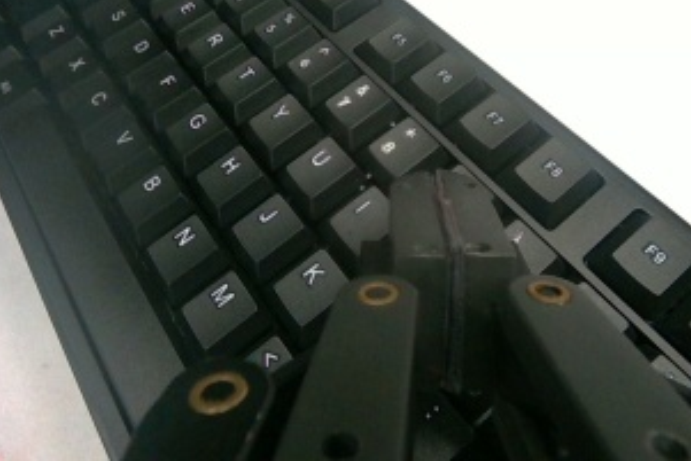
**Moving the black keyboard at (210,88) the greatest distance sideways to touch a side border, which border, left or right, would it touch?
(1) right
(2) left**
(1) right

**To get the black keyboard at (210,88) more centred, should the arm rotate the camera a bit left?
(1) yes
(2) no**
(1) yes

